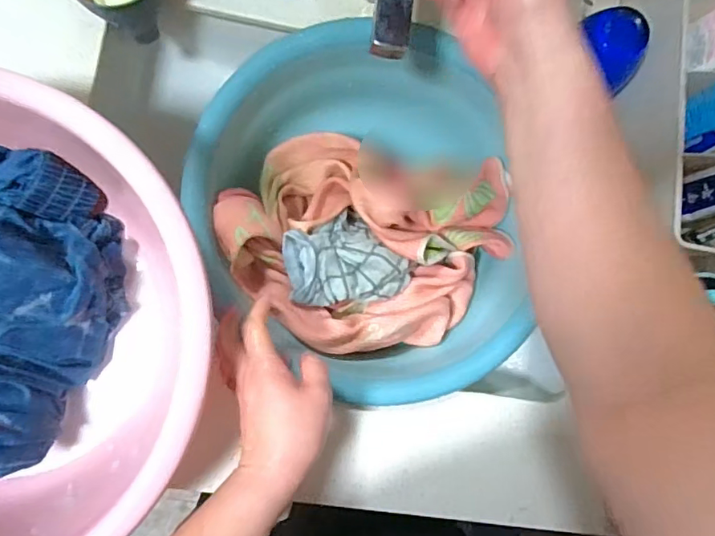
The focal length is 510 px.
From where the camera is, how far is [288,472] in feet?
1.18

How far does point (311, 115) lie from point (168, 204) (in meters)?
0.28

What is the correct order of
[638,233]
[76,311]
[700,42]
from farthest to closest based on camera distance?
[700,42], [76,311], [638,233]

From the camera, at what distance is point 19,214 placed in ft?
1.37

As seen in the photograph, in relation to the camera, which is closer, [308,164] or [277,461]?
[277,461]

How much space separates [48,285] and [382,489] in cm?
34.3

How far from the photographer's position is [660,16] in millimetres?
458

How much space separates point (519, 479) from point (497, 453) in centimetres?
3.3

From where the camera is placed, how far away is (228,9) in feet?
1.64

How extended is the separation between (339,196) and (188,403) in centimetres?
29.0

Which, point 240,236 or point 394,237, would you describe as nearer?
point 240,236

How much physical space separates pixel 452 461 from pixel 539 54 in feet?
1.25

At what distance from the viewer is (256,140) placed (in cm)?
54.8

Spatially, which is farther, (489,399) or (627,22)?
(489,399)

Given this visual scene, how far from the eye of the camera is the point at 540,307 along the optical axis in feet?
1.05

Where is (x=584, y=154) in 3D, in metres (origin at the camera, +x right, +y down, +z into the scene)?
(0.126, -0.063, 0.285)

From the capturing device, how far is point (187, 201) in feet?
1.54

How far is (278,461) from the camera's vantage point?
1.184 feet

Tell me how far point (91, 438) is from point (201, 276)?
0.22 meters

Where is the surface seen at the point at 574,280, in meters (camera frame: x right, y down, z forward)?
(0.124, 0.007, 0.292)

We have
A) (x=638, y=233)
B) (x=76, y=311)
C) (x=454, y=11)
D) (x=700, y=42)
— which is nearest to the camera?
(x=638, y=233)

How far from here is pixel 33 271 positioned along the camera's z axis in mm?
401

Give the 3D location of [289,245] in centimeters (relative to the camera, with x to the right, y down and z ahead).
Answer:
(-6.7, -2.2, 50.1)
